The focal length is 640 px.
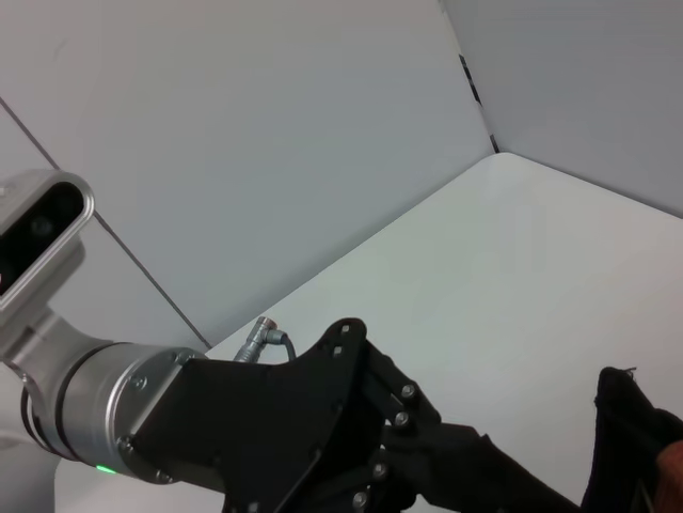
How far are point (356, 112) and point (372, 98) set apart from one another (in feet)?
0.075

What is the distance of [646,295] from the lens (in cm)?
49.3

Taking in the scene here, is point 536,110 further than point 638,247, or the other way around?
point 536,110

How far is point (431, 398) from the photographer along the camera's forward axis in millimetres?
507

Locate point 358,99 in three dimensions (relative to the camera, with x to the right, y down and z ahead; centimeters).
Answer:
(1.0, -16.8, 68.9)

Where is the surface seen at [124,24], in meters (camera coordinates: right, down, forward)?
(-0.196, -0.205, 0.571)

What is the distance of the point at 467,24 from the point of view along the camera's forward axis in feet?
2.209

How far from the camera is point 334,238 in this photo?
74.5 cm

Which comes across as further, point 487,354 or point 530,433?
point 487,354

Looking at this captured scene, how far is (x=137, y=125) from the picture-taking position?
61.0 centimetres

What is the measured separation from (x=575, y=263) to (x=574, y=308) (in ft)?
0.177

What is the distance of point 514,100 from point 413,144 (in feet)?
0.394

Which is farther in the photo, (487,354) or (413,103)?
(413,103)

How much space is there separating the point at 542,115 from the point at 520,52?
70 millimetres

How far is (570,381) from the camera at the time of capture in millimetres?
463

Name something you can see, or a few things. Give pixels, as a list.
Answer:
- bag (630, 428)

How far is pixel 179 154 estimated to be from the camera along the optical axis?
0.636 m

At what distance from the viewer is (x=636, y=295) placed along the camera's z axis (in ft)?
1.633
